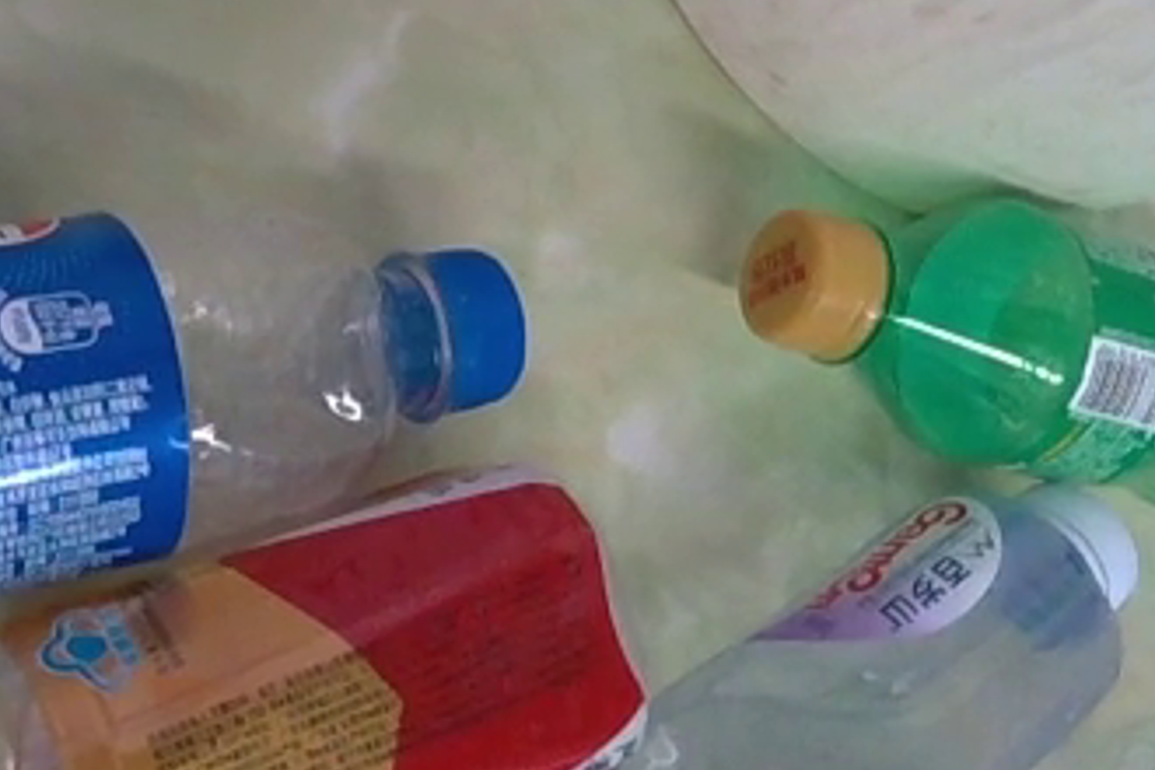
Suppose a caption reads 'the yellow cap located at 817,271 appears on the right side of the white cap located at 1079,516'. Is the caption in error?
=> yes
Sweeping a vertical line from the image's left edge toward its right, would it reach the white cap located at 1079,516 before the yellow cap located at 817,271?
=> no
